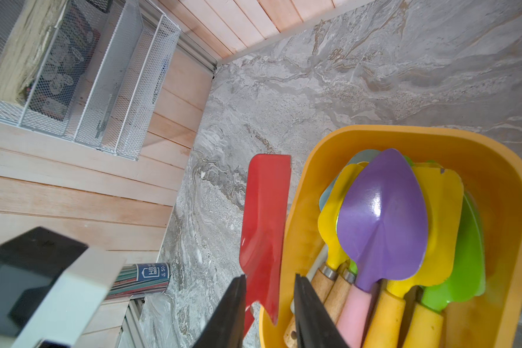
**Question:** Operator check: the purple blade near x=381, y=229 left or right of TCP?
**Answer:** right

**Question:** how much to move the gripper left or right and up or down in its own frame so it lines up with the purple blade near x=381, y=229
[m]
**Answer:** The gripper should go 0.093 meters to the right and 0.027 meters down.

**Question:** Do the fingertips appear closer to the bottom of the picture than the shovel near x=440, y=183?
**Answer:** Yes.

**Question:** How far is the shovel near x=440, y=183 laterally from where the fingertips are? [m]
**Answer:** From here, 0.123 meters to the right.

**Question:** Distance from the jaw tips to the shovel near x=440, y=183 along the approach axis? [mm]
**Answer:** Approx. 65 millimeters.

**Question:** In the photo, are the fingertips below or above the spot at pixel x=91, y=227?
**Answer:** The fingertips appear below the spot at pixel x=91, y=227 in the photo.

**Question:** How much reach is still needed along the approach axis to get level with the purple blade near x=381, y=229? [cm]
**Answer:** 7.0 centimeters in the pointing direction.

